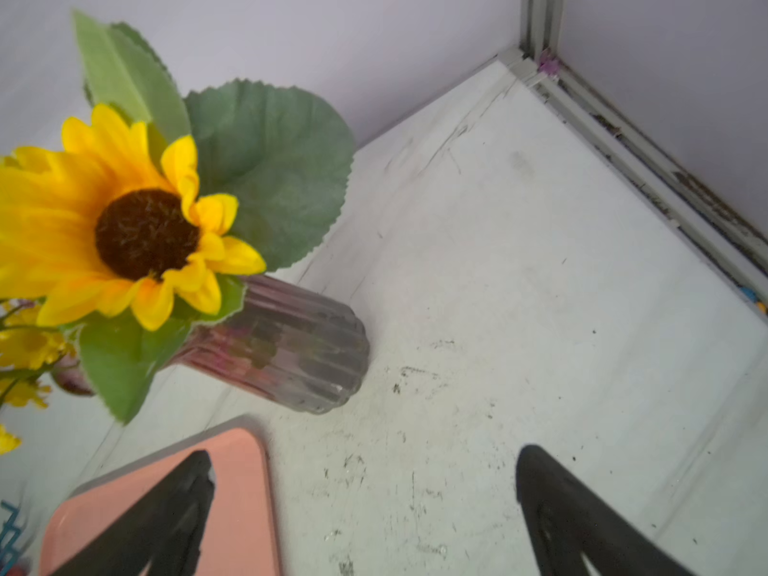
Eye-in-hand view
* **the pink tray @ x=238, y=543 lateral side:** left
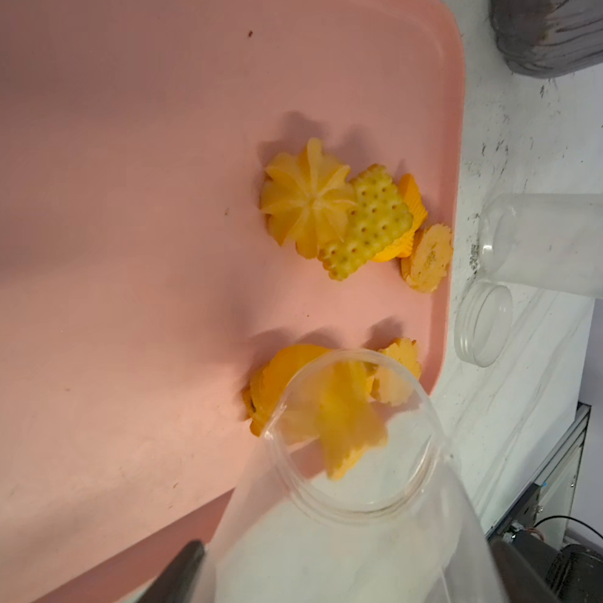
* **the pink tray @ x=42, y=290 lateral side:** left
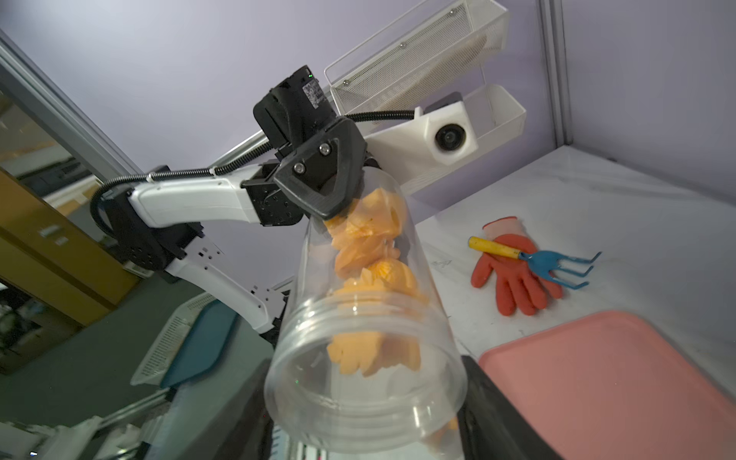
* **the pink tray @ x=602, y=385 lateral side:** right
